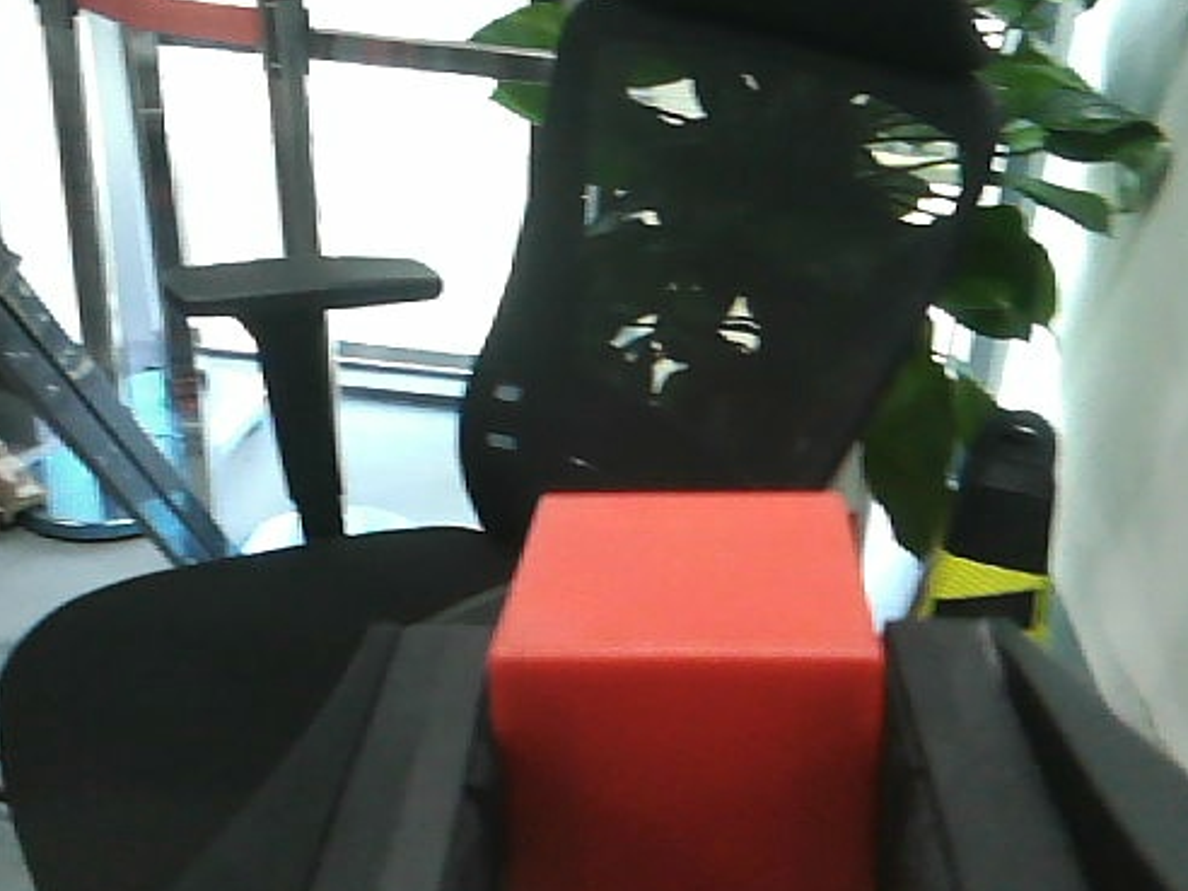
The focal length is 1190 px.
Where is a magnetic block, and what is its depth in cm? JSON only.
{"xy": [686, 720], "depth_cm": 9.4}
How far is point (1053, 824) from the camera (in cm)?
8.4
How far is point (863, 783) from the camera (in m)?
0.10
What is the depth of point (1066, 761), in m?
0.09
